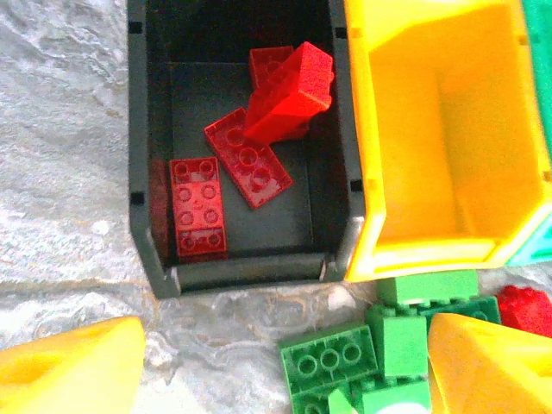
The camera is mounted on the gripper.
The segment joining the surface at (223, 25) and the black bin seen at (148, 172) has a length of 11 centimetres.
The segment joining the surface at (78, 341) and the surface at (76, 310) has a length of 18 centimetres.
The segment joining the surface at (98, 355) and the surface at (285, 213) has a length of 19 centimetres.
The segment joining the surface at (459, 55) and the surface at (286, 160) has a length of 15 centimetres.
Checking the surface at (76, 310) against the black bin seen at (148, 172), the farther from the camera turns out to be the surface at (76, 310).
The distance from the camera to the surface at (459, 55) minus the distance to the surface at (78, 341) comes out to 18 centimetres.
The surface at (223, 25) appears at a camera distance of 21 centimetres.
